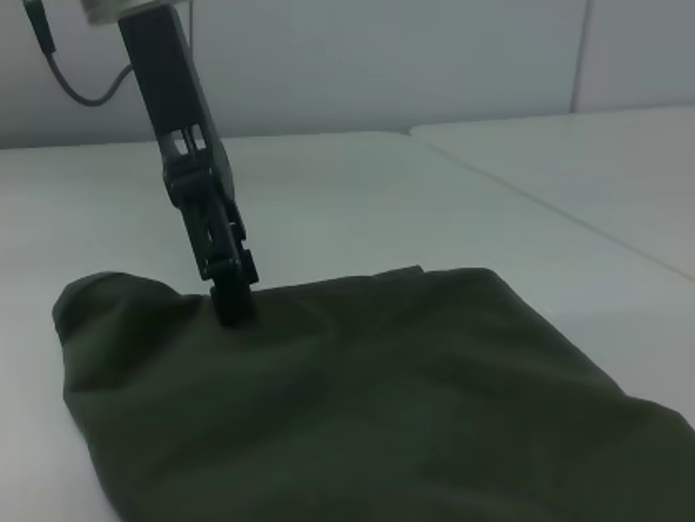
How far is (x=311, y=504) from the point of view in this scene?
379 mm

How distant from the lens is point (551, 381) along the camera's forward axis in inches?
18.90

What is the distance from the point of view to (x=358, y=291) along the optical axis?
53.9cm

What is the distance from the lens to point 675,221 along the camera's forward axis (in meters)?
0.727

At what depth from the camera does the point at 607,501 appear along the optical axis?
1.290 ft

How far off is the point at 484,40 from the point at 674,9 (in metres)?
0.210

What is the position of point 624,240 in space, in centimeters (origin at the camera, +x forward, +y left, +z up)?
(68.2, -18.4, 1.4)

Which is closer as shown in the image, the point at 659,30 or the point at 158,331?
the point at 158,331

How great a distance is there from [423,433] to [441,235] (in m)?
0.257

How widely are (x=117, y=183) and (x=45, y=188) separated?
0.051m

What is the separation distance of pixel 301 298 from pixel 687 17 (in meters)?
0.665

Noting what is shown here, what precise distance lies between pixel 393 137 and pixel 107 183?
0.931 feet

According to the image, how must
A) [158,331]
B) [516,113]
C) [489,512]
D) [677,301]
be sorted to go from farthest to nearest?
[516,113] → [677,301] → [158,331] → [489,512]

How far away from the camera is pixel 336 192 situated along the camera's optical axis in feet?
2.438

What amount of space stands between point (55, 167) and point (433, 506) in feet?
1.575

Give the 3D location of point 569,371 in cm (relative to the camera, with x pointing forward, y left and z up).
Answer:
(49.1, -10.6, -5.3)

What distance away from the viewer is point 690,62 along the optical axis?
1044 millimetres

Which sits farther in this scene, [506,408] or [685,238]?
[685,238]

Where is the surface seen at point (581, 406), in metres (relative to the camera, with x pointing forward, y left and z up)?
(0.461, -0.105, -0.065)

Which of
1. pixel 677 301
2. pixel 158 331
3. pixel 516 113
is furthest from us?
pixel 516 113

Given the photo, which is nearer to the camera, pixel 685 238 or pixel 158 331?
pixel 158 331

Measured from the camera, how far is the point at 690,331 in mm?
552

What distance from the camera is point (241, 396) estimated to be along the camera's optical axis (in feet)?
1.451
